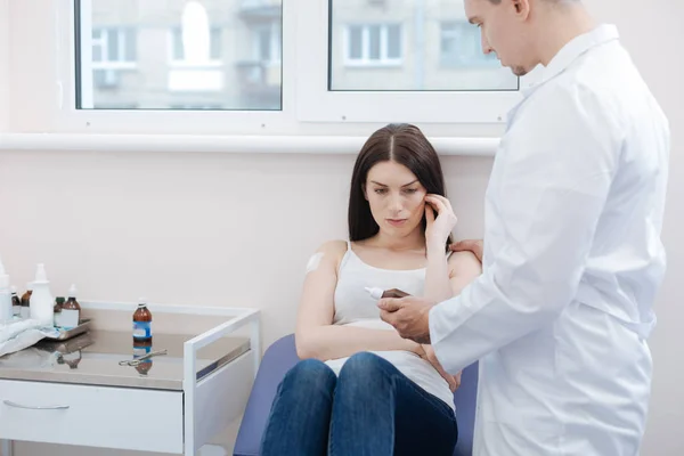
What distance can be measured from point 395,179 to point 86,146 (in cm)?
102

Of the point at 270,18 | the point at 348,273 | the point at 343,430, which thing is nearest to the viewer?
the point at 343,430

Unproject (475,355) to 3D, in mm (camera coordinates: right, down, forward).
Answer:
(237, 225, 1412)

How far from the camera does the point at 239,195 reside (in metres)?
2.47

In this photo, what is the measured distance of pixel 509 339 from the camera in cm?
136

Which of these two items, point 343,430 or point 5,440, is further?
point 5,440

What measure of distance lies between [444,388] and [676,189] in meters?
0.93

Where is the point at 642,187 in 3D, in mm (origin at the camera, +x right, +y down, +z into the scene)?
(489, -66, 1300)

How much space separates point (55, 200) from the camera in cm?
260

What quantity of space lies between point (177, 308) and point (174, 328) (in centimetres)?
8

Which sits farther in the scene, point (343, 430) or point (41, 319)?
point (41, 319)

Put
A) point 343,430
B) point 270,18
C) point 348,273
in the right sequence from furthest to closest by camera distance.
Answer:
point 270,18
point 348,273
point 343,430

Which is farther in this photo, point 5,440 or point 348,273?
point 5,440

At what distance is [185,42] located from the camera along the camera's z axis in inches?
106

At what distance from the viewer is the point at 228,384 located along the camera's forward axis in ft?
7.29

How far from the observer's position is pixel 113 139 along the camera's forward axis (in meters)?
2.47

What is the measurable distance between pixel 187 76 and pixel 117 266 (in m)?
0.68

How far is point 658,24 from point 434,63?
66 centimetres

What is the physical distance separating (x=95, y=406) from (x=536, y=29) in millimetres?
1375

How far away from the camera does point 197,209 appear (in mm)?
2502

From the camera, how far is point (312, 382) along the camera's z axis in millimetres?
1701

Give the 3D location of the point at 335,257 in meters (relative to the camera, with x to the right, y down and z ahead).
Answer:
(-0.02, 0.08, 2.21)

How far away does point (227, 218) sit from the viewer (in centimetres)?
248
